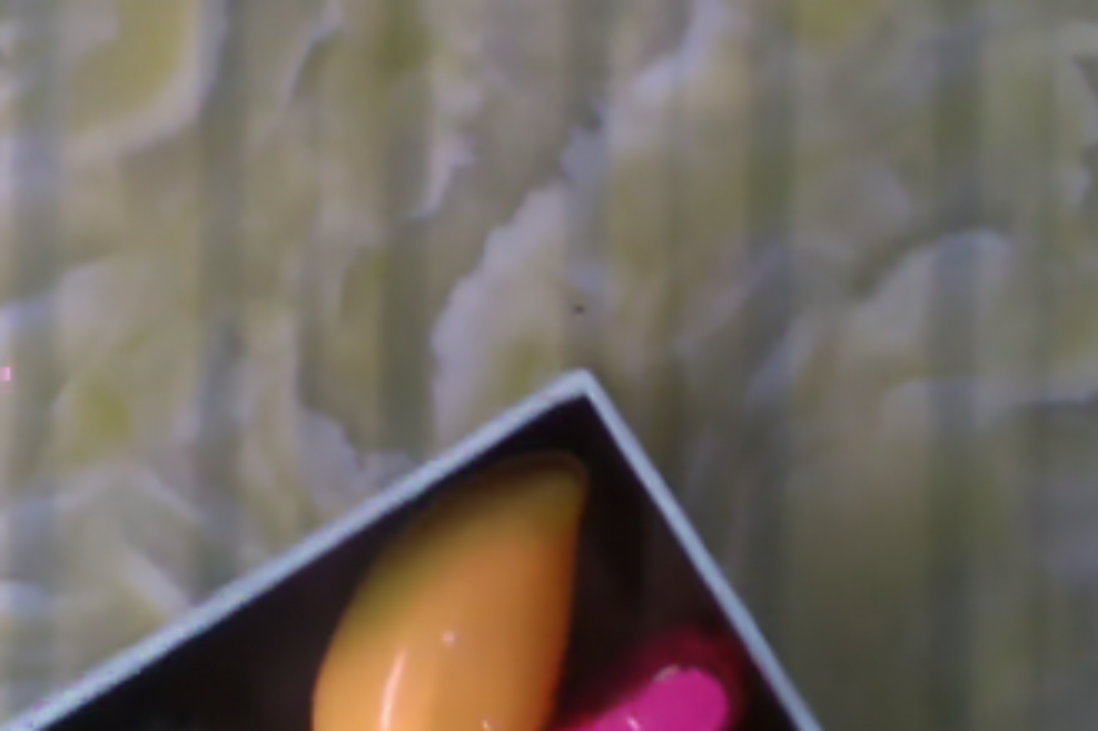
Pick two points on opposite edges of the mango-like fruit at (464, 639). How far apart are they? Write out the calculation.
Real size ≈ 4.3 cm
Opposite edges: (347, 616), (563, 659)
Size in pixels = √((563 - 347)² + (659 - 616)²) = 220 px
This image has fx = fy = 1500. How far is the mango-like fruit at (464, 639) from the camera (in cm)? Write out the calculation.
Distance = focal length · real size / size in pixels = 1500 · 4.3 / 220 = 29.3 cm
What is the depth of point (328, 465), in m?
0.323
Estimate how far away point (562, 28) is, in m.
0.321
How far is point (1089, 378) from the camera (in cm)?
32.2
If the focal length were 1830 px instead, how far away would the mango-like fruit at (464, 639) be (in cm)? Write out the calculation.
Distance = focal length · real size / size in pixels = 1830 · 4.3 / 220 = 35.8 cm
